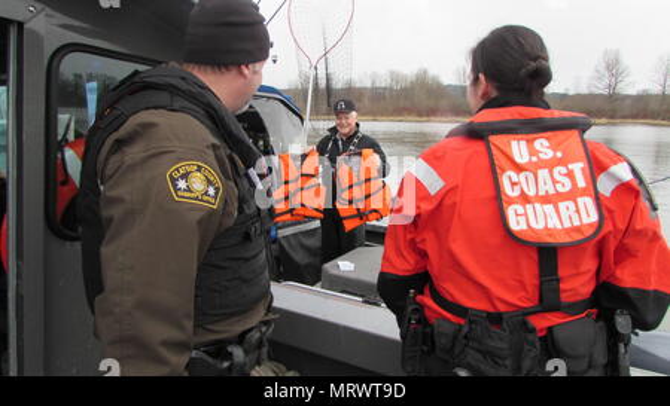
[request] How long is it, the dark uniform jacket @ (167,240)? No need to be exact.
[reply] Roughly 0.6 m.
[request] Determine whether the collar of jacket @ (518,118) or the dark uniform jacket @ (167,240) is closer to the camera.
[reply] The dark uniform jacket sits closer.
